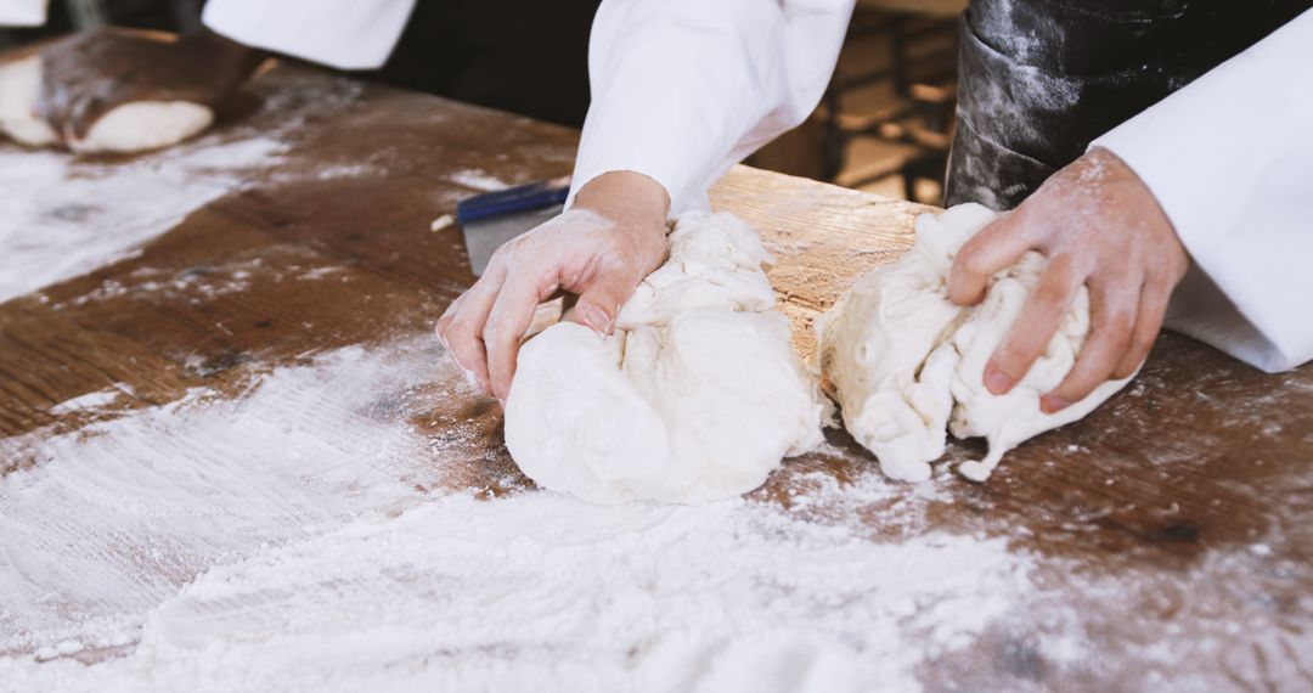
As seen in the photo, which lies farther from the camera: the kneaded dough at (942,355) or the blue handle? The blue handle
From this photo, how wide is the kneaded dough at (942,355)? ~0.180 metres
